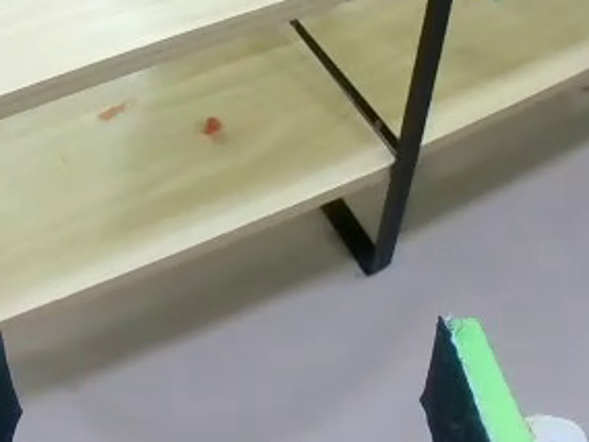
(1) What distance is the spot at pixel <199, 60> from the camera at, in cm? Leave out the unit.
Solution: 57.5
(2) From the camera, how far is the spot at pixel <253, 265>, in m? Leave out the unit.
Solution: 0.658
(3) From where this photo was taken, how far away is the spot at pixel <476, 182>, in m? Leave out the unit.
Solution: 0.714
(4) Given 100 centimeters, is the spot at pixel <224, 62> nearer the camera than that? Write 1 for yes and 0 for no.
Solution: 1
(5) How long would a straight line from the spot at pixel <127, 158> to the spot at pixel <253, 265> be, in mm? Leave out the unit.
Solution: 181
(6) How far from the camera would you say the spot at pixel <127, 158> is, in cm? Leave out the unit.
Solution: 51.9
